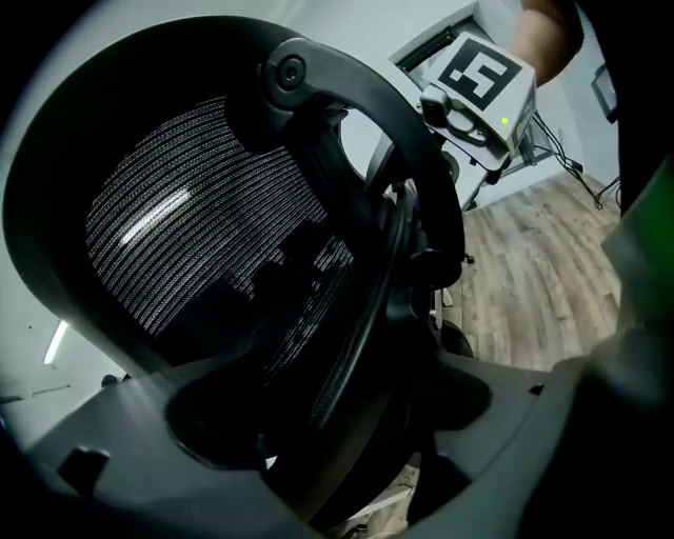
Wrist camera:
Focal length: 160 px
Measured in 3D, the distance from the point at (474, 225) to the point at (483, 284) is 0.74 meters.
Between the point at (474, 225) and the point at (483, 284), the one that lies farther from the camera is the point at (474, 225).
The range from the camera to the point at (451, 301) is 1.09 meters.
